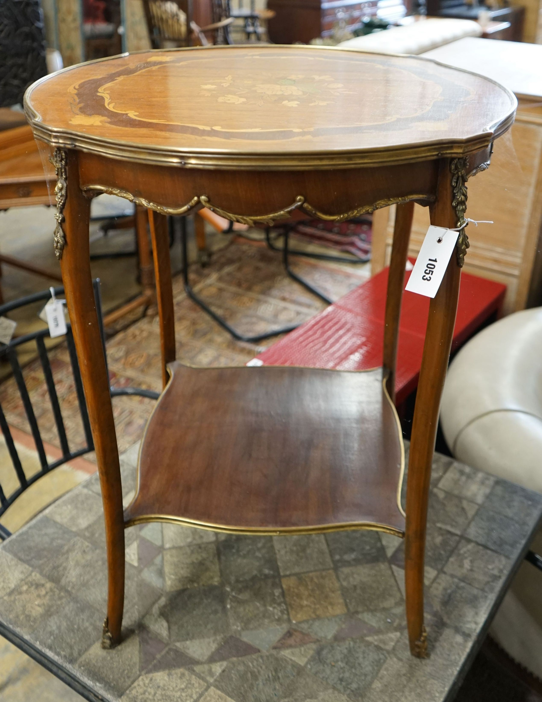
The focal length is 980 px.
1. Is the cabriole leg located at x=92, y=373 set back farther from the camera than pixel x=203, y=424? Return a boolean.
false
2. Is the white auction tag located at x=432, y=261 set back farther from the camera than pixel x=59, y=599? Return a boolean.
false
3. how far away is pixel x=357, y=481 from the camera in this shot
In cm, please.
It's about 143.4 centimetres away.
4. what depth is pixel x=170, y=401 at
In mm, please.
The camera is 1658 millimetres from pixel x=170, y=401.
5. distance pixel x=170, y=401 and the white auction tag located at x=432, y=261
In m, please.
I'd say 0.646 metres.
